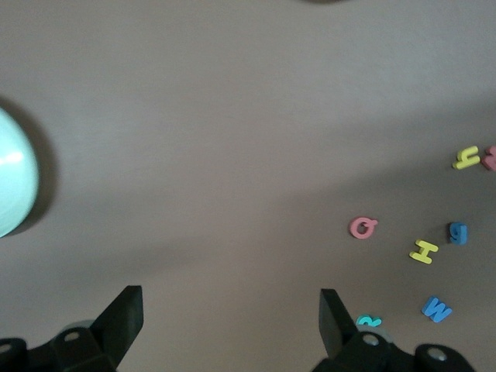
Prompt: Sideways distance, fingertips to the mint green plate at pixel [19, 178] (mm)?
Response: The sideways correction needed to align the end effector with the mint green plate is 294 mm left.

Prompt: Tool tip moves 500 mm along its heading. Still short of the mint green plate afterwards? (Y/N)
Response: N

